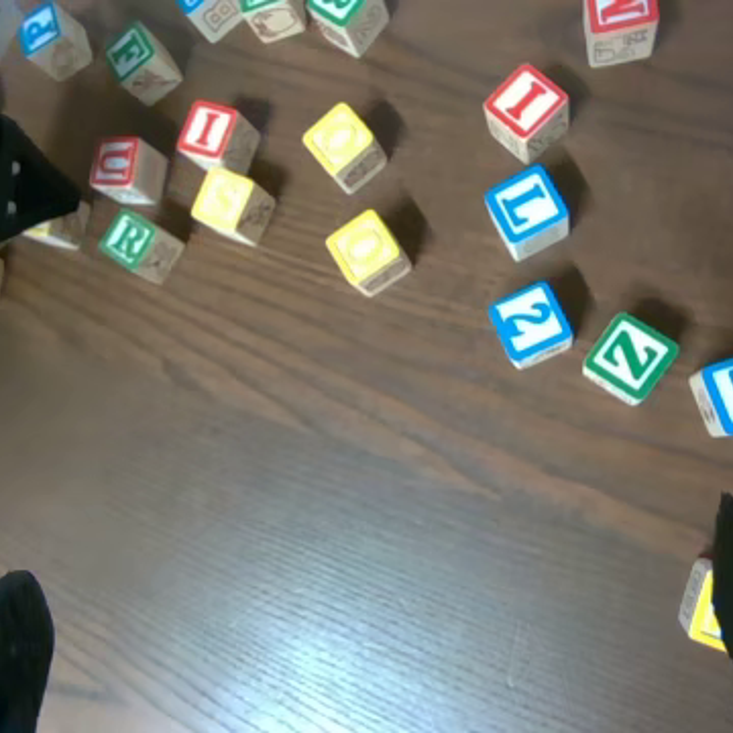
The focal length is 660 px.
[request] Can I get the width of the yellow block near (x=336, y=139)?
[reply] about 0.028 m
[request] the green block near (x=632, y=357) how wide
[reply] about 0.031 m
[request] How wide is the blue block near (x=526, y=316) where the fingers would close on it?
[reply] about 0.030 m
